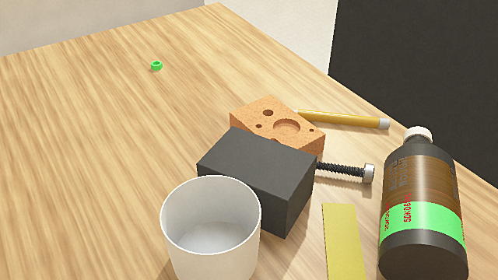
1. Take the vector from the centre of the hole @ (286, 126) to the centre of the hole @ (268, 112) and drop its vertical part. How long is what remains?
3.5 centimetres
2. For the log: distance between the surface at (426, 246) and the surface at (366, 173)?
13.2 centimetres
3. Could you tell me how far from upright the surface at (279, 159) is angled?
90 deg
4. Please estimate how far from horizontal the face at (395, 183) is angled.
52 deg
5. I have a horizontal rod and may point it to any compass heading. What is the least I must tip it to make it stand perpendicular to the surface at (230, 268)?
2 deg
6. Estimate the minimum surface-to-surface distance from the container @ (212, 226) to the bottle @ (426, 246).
10.2 centimetres
